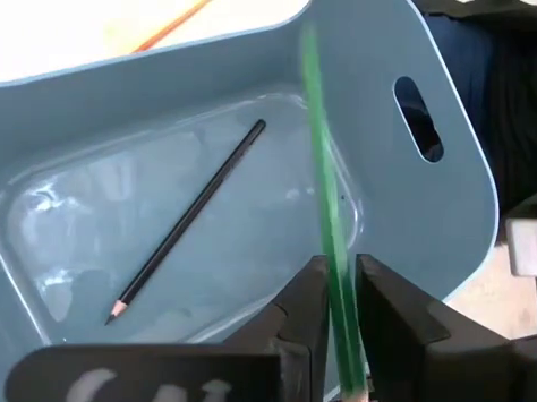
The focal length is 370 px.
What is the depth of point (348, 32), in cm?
23.9
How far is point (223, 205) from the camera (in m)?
0.271
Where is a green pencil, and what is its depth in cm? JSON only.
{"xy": [346, 332], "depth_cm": 9.3}
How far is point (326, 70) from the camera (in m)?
0.266
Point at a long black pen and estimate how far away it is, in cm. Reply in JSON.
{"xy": [193, 211], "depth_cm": 25.8}
